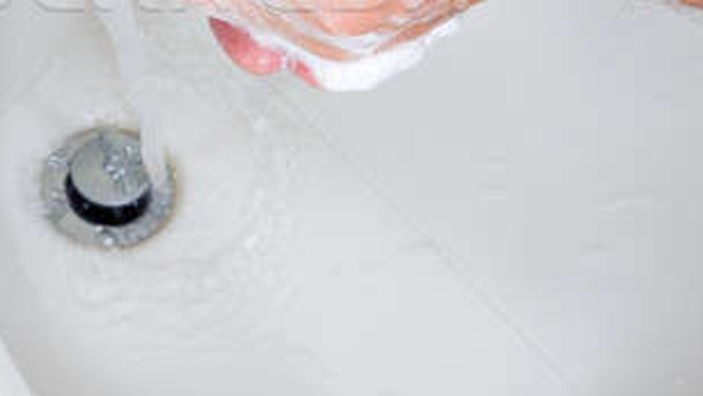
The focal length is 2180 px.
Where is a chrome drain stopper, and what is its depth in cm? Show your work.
Position in the image: (104, 188)
Edge pixels: (49, 156), (161, 225)
Span in the image = sqrt((161 - 49)^2 + (225 - 156)^2) = 132 px
Real span: about 5.2 cm
Depth = focal length * real span / span in the image = 2180 * 5.2 / 132 = 85.9 cm
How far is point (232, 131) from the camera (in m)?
0.886
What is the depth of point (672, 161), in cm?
84.3
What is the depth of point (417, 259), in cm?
84.5
